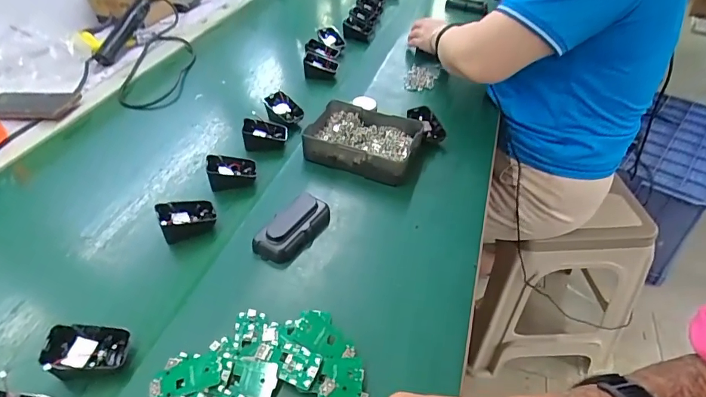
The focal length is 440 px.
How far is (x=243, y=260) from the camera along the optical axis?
51.7cm

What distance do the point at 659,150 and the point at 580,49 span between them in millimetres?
917

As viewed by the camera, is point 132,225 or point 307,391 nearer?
point 307,391

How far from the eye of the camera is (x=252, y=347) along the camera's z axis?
0.433 m

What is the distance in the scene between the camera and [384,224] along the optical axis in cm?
58.0

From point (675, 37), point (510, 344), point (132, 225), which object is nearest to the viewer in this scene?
point (132, 225)

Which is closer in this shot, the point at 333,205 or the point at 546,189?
the point at 333,205

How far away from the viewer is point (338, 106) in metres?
0.713

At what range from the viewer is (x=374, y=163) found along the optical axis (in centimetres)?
62.1

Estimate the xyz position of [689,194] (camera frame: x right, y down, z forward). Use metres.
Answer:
(0.945, -0.013, 1.228)

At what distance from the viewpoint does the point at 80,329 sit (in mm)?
424

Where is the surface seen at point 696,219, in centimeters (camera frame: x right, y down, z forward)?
(96.1, 5.8, 122.5)

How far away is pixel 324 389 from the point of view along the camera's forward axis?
394 millimetres

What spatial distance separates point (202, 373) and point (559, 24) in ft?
2.270

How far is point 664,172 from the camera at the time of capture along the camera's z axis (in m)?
1.281

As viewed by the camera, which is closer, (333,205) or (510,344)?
(333,205)

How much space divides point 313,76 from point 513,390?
94.1cm

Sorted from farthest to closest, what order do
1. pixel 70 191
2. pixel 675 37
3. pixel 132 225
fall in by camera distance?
pixel 70 191 > pixel 675 37 > pixel 132 225

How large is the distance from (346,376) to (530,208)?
22.83 inches

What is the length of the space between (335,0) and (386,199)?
1.272 metres

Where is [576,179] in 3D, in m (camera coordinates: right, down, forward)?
(0.414, -0.035, 0.811)

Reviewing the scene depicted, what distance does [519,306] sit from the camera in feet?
3.373

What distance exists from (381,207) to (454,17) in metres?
0.841
